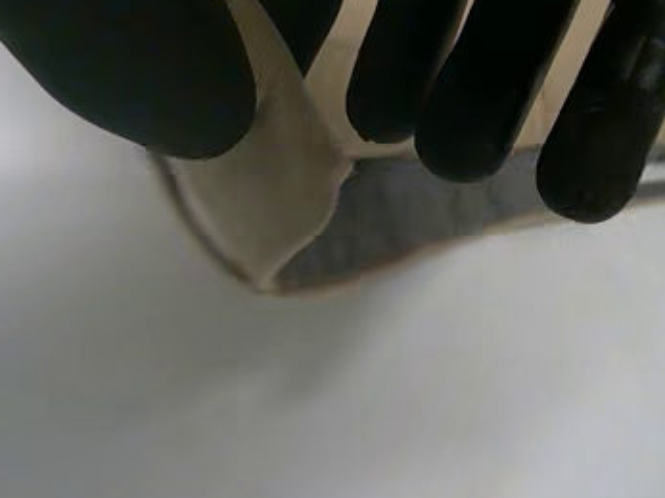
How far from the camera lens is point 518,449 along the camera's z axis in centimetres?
27.0

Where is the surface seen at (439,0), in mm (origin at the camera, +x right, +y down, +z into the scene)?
(20, -45, 134)

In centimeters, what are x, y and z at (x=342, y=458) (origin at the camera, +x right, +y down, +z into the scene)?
(0.3, 6.6, 24.2)

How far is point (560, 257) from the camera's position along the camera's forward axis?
0.989ft

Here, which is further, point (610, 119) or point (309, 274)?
point (309, 274)

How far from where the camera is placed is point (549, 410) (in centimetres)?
27.9

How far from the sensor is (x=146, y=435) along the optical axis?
0.221m

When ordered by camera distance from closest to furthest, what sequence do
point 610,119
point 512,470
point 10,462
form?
point 610,119, point 10,462, point 512,470

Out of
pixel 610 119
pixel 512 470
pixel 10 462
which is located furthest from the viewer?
pixel 512 470

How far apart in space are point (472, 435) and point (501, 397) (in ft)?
0.061

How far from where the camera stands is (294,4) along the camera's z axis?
0.146 metres

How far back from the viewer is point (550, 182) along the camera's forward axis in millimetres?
118

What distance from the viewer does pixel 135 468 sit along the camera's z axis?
21.7cm

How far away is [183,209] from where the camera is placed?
0.794ft

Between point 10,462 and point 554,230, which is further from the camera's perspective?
point 554,230

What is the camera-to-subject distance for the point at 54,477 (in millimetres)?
209

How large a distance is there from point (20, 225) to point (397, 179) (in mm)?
129

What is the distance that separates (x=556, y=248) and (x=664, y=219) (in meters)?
0.067

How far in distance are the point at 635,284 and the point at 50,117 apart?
23.6cm

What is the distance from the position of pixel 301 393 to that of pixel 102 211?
0.083 metres

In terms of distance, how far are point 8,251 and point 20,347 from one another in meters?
0.028

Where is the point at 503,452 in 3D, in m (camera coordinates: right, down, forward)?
(0.060, 0.071, 0.267)
